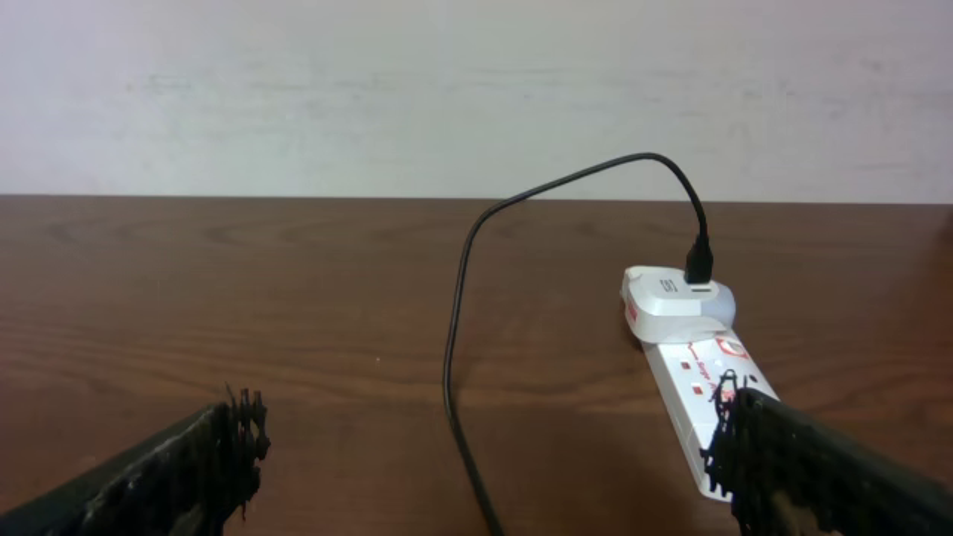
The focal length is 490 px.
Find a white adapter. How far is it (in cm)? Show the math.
Position in the image: (679, 313)
Edge pixels: (660, 392), (748, 354)
Span in the image = √((748 − 660)² + (392 − 354)²) = 96 px
Actual span ≈ 6.1 cm
Distance = focal length × actual span ÷ span in the image = 490 × 6.1 ÷ 96 = 31.1 cm
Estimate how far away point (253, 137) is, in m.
0.600
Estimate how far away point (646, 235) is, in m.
0.514
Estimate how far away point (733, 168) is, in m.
0.586
